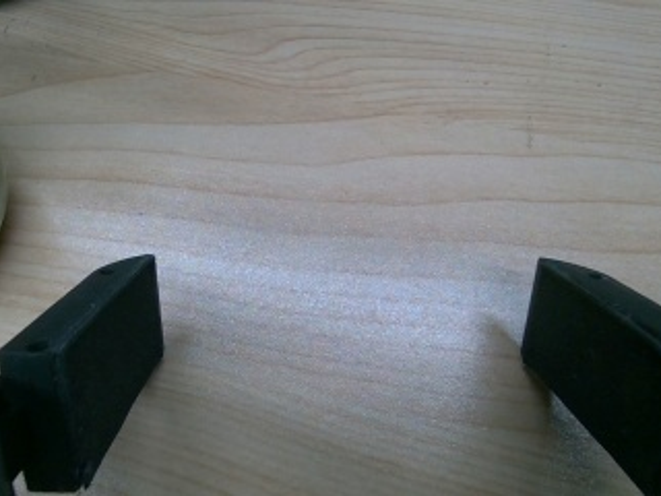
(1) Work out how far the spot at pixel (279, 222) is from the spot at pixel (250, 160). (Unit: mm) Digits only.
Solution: 12
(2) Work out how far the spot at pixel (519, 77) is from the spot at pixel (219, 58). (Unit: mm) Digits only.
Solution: 49
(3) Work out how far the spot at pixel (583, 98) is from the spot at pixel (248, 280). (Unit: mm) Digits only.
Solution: 58
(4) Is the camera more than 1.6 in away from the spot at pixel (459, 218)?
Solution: yep
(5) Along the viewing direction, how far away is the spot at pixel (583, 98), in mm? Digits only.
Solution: 71
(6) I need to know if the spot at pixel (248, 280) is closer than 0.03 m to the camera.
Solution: nope
